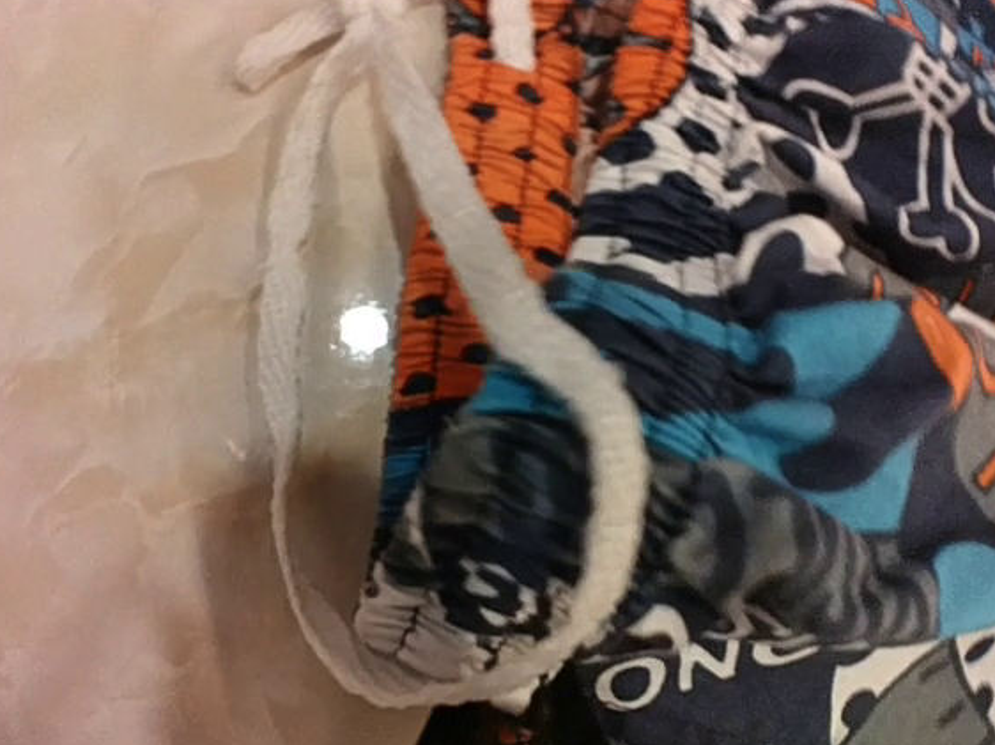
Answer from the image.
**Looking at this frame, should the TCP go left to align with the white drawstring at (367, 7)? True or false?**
True

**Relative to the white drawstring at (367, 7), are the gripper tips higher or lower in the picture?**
The gripper tips are lower in the picture.

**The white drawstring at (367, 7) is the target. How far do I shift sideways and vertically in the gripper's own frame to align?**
You'd move 3.0 cm left and 10.5 cm up.

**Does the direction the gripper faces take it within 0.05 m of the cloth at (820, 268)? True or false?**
False

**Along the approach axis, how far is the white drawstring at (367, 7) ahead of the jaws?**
6.4 cm along the approach axis.

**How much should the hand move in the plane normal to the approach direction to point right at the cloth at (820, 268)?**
You'd move 5.9 cm right and 5.7 cm up.

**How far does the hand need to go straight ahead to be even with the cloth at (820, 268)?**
4.0 cm or so.

